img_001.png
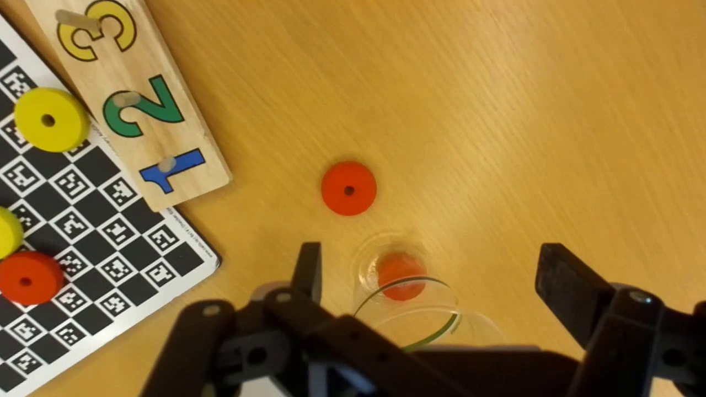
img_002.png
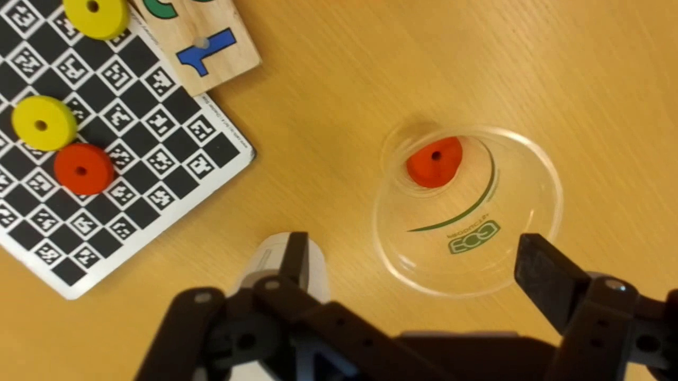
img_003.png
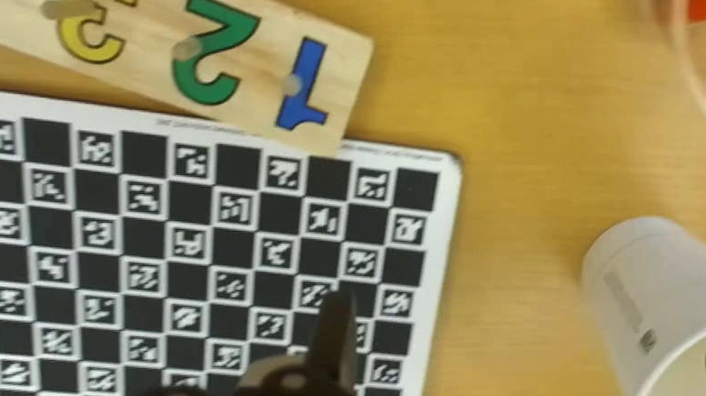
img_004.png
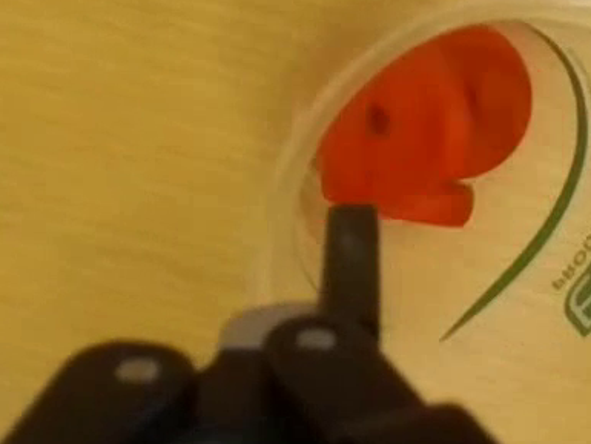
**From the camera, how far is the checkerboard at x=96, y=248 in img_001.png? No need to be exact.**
27 cm

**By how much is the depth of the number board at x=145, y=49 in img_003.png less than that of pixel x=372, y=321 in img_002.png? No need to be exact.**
7 cm

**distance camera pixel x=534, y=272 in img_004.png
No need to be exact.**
30 cm

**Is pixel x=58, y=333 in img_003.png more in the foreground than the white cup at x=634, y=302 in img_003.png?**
No

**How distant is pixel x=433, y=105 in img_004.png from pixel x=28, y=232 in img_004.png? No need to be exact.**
10 cm

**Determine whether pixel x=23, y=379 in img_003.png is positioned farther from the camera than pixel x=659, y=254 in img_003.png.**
Yes

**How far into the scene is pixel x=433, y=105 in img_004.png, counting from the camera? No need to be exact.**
26 cm

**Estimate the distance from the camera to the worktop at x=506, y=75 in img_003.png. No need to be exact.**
29 cm

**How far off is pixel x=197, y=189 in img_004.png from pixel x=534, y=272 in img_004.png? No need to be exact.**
9 cm

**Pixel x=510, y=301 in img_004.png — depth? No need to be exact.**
30 cm

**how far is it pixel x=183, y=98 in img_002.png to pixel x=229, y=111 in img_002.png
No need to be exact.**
3 cm

